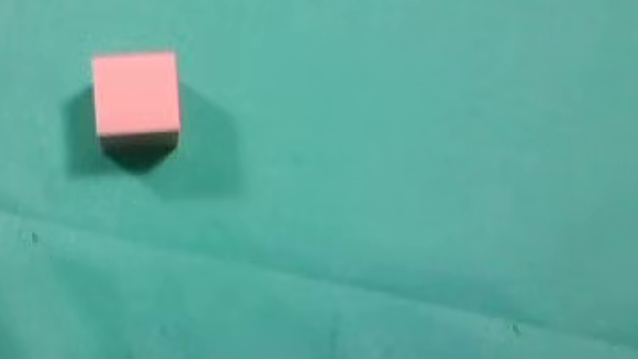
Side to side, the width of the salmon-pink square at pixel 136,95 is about 3.0cm.
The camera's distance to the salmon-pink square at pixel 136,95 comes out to 32.3cm.
